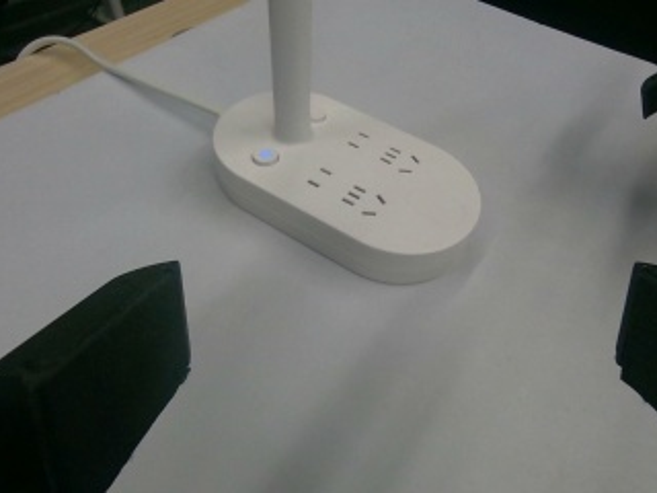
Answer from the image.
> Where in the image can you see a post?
292,56
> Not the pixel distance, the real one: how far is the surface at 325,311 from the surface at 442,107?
about 0.217 metres
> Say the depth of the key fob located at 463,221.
not found
